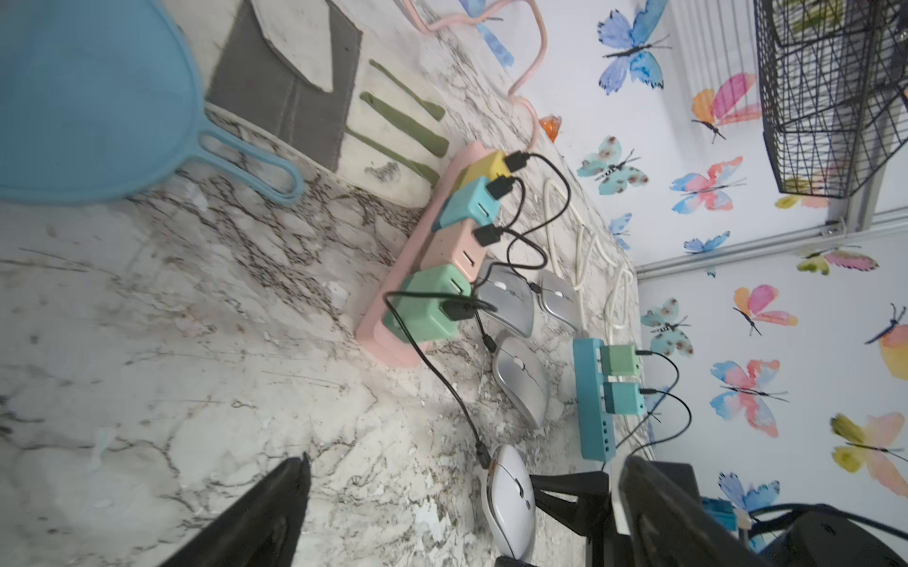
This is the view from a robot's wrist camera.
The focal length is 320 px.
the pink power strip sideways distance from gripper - Left 4.5 centimetres
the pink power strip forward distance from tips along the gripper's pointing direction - 10.8 centimetres
